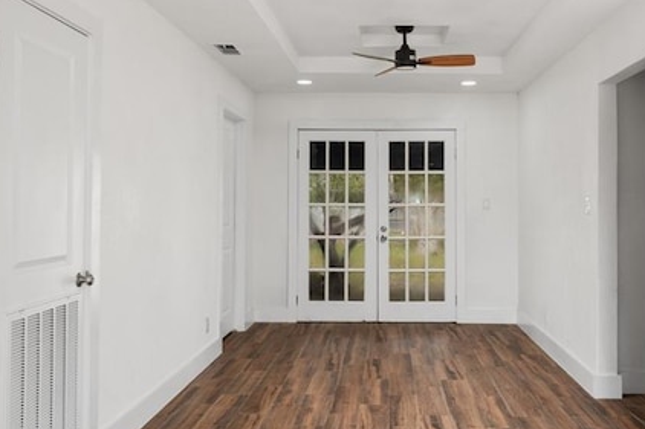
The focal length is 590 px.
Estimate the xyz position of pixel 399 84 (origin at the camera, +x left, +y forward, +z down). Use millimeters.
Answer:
(-751, 5608, -1257)

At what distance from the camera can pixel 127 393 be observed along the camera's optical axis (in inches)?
130

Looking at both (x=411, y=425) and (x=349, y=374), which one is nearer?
(x=411, y=425)

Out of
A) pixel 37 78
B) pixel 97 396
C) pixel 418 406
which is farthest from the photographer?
pixel 418 406

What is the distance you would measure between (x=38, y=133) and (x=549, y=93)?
3901 millimetres

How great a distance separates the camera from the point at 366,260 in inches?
246

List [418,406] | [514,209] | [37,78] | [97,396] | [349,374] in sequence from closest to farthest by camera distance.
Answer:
[37,78]
[97,396]
[418,406]
[349,374]
[514,209]

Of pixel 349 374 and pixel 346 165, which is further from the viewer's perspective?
pixel 346 165

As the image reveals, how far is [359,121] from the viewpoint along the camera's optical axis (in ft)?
20.2

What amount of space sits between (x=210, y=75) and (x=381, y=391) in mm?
2715

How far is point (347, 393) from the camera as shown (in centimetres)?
393

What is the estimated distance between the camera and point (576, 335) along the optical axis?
13.6ft

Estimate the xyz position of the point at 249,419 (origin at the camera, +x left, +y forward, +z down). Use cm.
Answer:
(41, 352, 119)

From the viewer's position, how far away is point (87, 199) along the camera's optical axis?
2.83 meters

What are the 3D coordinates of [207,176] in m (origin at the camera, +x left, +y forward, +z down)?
(0.88, 4.67, -0.30)

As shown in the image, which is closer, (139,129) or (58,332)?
(58,332)

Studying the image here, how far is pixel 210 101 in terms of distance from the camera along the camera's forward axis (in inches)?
186

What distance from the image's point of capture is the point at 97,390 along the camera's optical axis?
2.94 metres

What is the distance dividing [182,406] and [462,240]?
11.1 feet

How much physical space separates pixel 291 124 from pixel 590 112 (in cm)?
324

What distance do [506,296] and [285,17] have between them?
368 cm

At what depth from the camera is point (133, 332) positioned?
3361 millimetres

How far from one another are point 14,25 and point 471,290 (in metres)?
4.89
